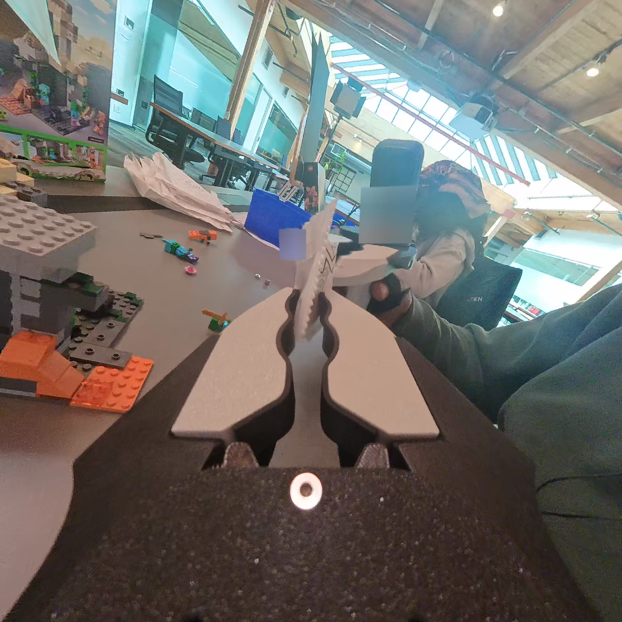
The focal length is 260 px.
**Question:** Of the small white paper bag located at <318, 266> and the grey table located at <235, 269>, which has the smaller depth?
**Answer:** the small white paper bag

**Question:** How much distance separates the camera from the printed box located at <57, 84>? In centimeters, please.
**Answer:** 34.9cm

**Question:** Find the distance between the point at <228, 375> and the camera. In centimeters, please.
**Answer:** 7.8cm

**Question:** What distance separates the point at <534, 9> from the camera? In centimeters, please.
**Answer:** 279.5cm

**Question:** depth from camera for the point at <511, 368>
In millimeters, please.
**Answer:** 371mm

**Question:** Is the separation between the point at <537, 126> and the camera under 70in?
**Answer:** no

